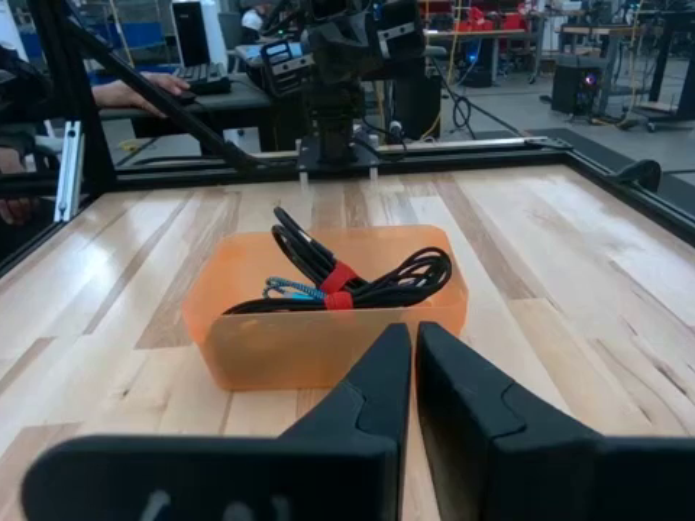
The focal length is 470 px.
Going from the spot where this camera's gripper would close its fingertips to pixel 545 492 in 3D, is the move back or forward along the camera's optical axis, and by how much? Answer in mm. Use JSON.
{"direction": "back", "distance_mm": 65}

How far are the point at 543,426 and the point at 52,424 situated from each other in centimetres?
34.7

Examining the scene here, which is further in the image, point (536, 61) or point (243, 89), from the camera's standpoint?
point (536, 61)

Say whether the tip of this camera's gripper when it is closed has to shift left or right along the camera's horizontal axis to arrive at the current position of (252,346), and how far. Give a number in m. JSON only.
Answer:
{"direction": "left", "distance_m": 0.076}

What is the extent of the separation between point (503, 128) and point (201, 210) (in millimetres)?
3904

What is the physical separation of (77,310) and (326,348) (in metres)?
0.269

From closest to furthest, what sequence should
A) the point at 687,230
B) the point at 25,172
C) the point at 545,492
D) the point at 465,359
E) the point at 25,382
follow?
the point at 545,492 → the point at 465,359 → the point at 25,382 → the point at 687,230 → the point at 25,172

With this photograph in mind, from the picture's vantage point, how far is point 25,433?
1.021ft

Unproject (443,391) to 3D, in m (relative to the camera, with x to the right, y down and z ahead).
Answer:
(0.016, 0.021, 0.077)

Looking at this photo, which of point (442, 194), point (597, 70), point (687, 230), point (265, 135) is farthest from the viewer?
point (597, 70)

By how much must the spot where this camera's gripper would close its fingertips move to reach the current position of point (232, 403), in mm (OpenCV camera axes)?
(-93, 78, 216)

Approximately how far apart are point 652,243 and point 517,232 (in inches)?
5.54

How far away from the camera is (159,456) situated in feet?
0.117

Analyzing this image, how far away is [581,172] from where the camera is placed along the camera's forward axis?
0.707m

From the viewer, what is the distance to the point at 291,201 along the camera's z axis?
667 mm

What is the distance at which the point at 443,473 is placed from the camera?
0.079 meters

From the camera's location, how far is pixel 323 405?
0.223 ft

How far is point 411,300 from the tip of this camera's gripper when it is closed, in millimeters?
231

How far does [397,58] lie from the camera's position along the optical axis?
55.9cm

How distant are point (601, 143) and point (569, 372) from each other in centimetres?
407.4

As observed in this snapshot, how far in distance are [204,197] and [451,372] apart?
0.672m

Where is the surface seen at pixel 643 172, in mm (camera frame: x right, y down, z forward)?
(400, -119, 618)

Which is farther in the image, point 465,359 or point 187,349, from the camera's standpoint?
point 187,349

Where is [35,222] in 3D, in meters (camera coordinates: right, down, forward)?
(-0.424, -0.052, 0.660)

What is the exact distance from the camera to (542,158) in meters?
0.765

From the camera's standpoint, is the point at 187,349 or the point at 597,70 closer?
the point at 187,349

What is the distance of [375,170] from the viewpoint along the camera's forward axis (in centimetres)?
73.5
